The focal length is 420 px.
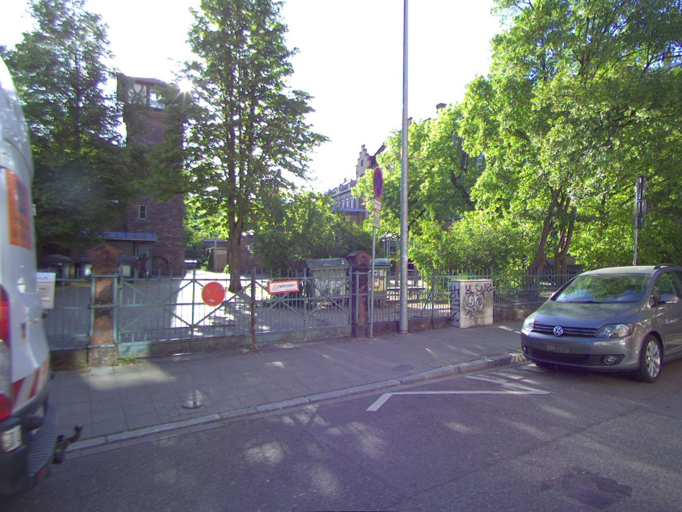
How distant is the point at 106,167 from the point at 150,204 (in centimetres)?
1429

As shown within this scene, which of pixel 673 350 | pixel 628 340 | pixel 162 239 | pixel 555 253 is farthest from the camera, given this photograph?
pixel 162 239

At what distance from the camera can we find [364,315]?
8.40 meters

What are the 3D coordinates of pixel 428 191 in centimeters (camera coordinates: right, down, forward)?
(806, -565, 3832)

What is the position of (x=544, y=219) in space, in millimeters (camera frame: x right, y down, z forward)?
(6199, -1059, 12606)

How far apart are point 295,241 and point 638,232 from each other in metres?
13.3

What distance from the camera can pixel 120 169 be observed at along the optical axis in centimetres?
2061

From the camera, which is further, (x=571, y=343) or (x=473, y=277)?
(x=473, y=277)

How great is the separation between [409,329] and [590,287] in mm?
3547

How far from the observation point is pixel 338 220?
14407mm

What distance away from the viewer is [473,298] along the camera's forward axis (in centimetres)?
970

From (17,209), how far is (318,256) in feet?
33.3

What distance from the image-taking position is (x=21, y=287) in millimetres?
2751

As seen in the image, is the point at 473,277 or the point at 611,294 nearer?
the point at 611,294

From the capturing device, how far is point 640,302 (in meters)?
5.79

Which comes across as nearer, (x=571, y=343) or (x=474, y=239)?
(x=571, y=343)

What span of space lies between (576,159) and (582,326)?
5198 mm

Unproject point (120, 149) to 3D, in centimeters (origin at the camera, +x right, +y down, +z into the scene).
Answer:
(-1024, -477, 1993)

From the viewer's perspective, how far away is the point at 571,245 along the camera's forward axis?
47.4 ft

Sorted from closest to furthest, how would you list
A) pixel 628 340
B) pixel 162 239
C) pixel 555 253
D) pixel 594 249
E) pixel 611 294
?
pixel 628 340 → pixel 611 294 → pixel 555 253 → pixel 594 249 → pixel 162 239

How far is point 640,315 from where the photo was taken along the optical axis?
5634 mm

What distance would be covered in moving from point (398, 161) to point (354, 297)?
2913 millimetres

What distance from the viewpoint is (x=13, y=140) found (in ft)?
8.56
